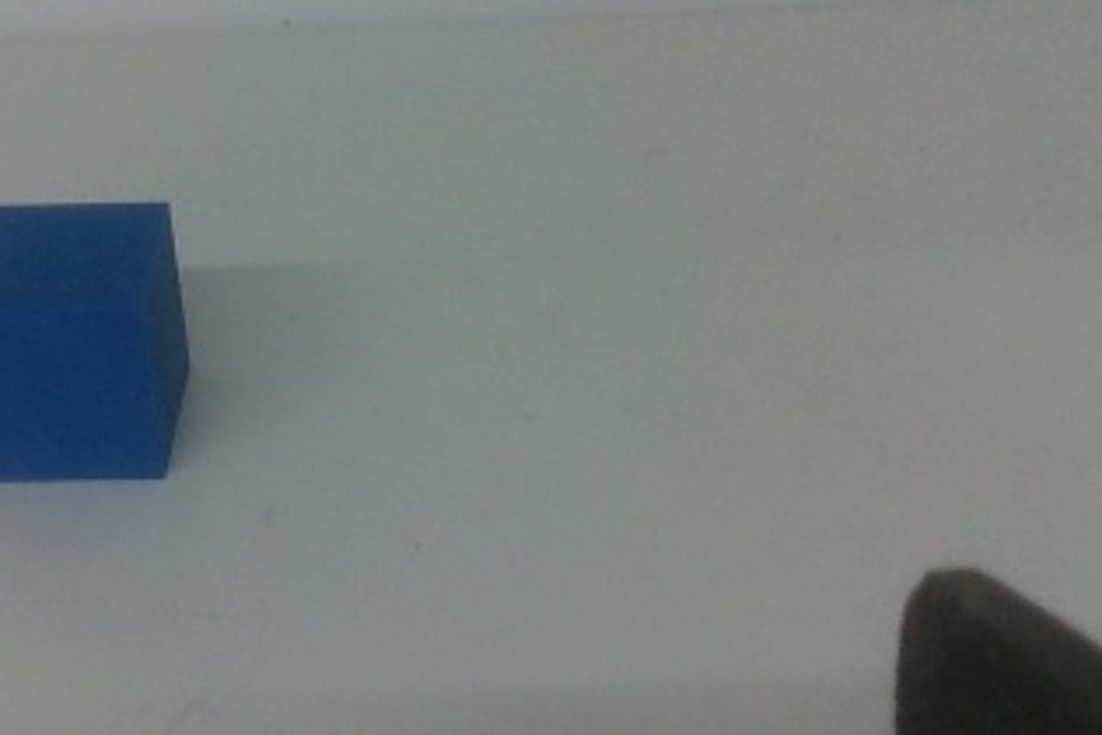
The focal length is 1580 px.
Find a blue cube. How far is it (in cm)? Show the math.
Position in the image: (54, 302)
Endpoints: (52, 208), (60, 478)
Size in the image = √((60 − 52)² + (478 − 208)²) = 270 px
Actual size ≈ 6.7 cm
Distance = focal length × actual size ÷ size in the image = 1580 × 6.7 ÷ 270 = 39.2 cm
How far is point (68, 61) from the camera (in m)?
0.62
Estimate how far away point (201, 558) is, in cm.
36.7
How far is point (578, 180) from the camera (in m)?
0.52
